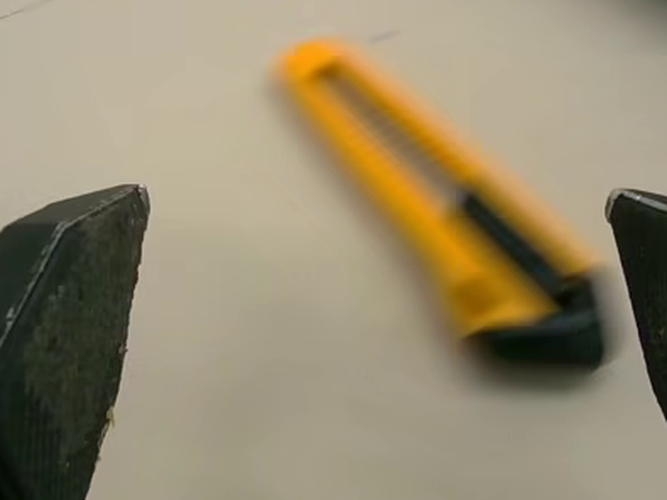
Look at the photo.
Please identify which of the spot at column 29, row 446 and the spot at column 554, row 262 is nearest the camera. Format: JSON Answer: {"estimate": "spot at column 29, row 446"}
Along the viewing direction, how far away is the spot at column 439, row 260 in centimetres? Format: JSON Answer: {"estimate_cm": 17.1}
I'm trying to figure out how much farther back the spot at column 529, row 340 is than the spot at column 12, row 345. Any idea in centimetres? Format: JSON Answer: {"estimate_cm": 9.0}
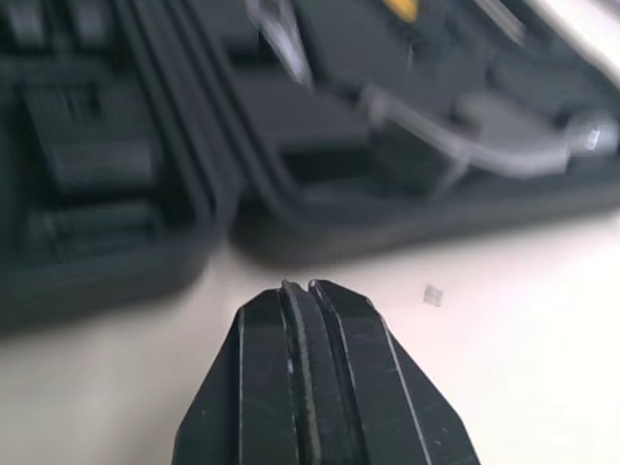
Please identify which of the spot at column 359, row 371 and the spot at column 105, row 326 is nearest the camera. Format: JSON Answer: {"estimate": "spot at column 359, row 371"}
Along the viewing direction, how far away is the spot at column 8, row 22 in centimetres? Format: JSON Answer: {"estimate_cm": 14.6}
I'm trying to figure out how much farther back the spot at column 423, row 16 is than the spot at column 261, row 172. Any idea in centimetres? Format: JSON Answer: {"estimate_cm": 8.7}
